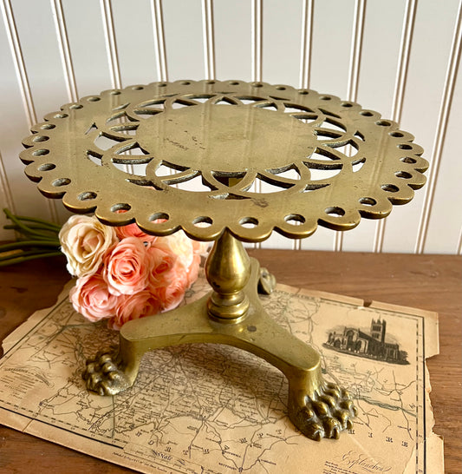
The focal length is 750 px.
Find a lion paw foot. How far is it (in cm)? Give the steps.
Location: (326, 413)
Opposite edges: (299, 429), (350, 398)
Size in the image = sqrt((350 - 299)**2 + (429 - 398)**2) = 60 px
Physical size ~ 3.7 cm
Depth = focal length * physical size / size in the image = 750 * 3.7 / 60 = 46.2 cm
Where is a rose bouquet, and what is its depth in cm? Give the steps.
Location: (126, 269)
Opposite edges: (68, 262), (196, 278)
Size in the image = sqrt((196 - 68)**2 + (278 - 262)**2) = 129 px
Physical size ~ 9.0 cm
Depth = focal length * physical size / size in the image = 750 * 9.0 / 129 = 52.3 cm
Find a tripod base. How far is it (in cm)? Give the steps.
Location: (242, 334)
Opposite edges: (122, 332), (346, 391)
Size in the image = sqrt((346 - 122)**2 + (391 - 332)**2) = 232 px
Physical size ~ 15.2 cm
Depth = focal length * physical size / size in the image = 750 * 15.2 / 232 = 49.1 cm
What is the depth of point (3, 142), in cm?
61.2
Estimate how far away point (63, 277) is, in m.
0.604
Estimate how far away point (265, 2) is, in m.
0.549
